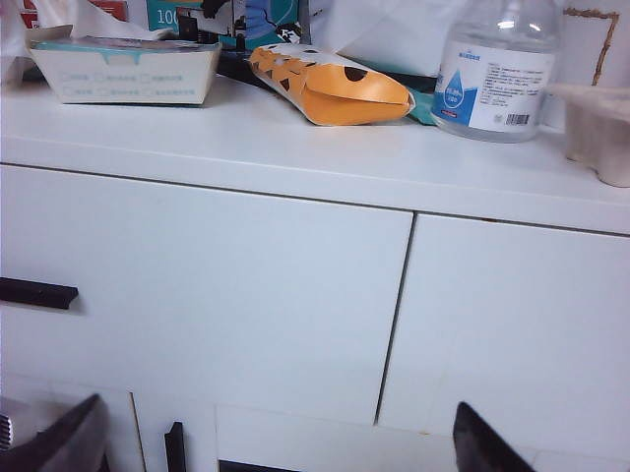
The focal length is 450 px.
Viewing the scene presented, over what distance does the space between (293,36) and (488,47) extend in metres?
0.24

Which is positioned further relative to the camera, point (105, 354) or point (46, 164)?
point (105, 354)

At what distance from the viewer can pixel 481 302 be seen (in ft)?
0.93

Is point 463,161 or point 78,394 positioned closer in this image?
point 463,161

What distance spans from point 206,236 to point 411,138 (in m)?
0.16

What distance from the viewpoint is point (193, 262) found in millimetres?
295

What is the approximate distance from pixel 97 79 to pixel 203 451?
0.31 m

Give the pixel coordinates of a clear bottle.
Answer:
[496, 65]

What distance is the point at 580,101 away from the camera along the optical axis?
274 mm

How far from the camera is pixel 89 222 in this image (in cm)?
28.9

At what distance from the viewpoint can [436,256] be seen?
272 millimetres

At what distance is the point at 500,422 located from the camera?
335mm

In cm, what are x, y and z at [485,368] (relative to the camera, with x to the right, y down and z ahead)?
(11.4, 9.2, 31.0)

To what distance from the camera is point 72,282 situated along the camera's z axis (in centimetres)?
31.4

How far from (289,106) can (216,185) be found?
0.14 metres

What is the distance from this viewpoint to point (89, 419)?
0.09m

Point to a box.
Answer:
(206,15)

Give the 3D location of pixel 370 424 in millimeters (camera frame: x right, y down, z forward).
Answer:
(39, 148, 350)
